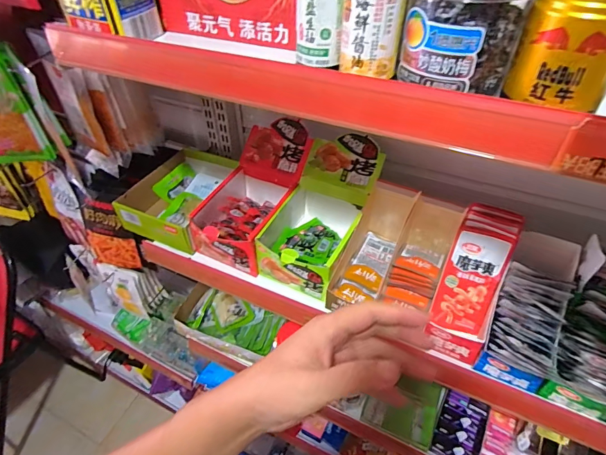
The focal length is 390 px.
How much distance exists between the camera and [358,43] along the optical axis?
0.301 meters

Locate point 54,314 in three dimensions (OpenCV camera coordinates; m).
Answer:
(-0.910, 0.317, 1.370)

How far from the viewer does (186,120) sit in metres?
0.847

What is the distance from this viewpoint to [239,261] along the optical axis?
610 mm

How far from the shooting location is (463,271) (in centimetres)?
52.7

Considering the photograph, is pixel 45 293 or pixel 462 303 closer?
pixel 462 303

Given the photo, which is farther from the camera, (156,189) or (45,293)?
(45,293)

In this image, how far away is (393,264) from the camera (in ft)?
1.885

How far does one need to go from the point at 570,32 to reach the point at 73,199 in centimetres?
86.7

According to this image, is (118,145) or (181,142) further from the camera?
(181,142)

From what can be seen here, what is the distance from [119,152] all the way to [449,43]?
569 millimetres

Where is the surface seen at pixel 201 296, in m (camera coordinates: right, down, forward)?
(-0.249, 0.167, 0.928)

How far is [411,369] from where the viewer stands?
31.2 cm

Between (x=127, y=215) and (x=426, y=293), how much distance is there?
51.0 cm

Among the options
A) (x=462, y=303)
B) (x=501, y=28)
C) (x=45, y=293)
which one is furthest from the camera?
(x=45, y=293)

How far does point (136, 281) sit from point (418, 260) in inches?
27.42

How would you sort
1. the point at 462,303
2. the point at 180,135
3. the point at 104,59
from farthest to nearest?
the point at 180,135 > the point at 462,303 > the point at 104,59

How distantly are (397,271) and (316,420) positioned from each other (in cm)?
54.4

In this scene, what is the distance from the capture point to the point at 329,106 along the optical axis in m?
0.503

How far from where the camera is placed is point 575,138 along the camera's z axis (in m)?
0.265

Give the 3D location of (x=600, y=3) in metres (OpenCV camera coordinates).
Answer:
(0.180, -0.136, 0.244)

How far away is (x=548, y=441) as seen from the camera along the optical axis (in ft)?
2.213

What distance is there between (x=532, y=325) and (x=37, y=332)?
1.412 meters
